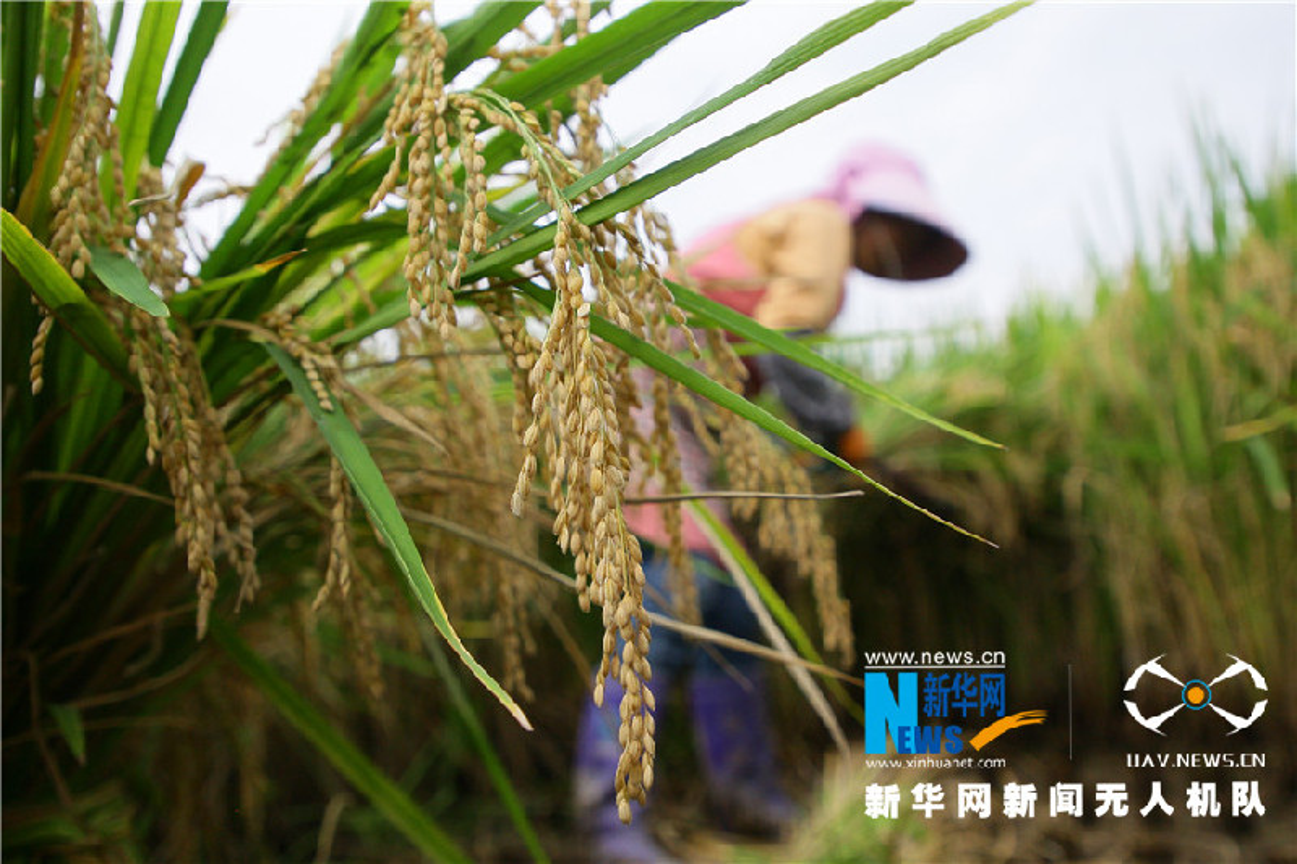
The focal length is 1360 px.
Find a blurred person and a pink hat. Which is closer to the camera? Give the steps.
Blurred person: at (788, 300), depth: about 227.8 cm
Pink hat: at (897, 200), depth: about 258.8 cm
Comparison: 227.8 < 258.8
Answer: blurred person
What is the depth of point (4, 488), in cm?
125.3
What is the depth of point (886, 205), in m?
2.584
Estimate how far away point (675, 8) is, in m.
1.163
